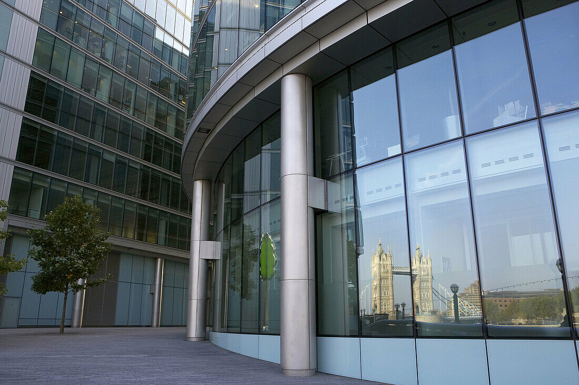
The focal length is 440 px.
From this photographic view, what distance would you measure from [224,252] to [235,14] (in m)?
8.69

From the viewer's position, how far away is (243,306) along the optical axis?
14.2m

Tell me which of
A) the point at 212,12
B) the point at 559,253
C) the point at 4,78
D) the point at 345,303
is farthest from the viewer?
the point at 4,78

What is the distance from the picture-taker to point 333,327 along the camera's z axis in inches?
393

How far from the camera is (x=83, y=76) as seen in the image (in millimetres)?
33250

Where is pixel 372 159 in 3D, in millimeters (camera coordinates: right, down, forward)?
(1887, -756, 9992)

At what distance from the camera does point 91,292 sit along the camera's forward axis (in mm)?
33375

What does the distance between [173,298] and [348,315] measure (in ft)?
108

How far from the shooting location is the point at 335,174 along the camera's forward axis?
1092cm

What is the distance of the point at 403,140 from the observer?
9.45 m

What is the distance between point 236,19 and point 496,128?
9.41m

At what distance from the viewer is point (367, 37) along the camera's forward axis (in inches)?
393

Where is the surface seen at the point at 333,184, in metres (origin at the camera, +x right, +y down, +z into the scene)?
(1.08, -0.20, 10.84)

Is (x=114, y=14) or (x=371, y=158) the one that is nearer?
(x=371, y=158)

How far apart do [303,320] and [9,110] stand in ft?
86.7

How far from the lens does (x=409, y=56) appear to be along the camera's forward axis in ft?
32.2

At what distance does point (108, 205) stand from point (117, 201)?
912 millimetres

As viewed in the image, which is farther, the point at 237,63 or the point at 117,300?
the point at 117,300

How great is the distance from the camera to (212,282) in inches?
747

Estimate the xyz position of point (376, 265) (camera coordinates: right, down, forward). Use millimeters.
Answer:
(1837, 1549, 9320)

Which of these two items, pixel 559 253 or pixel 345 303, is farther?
pixel 345 303

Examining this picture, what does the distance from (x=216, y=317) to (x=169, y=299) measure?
77.5ft

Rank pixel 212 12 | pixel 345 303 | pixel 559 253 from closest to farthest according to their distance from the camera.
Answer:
pixel 559 253 < pixel 345 303 < pixel 212 12
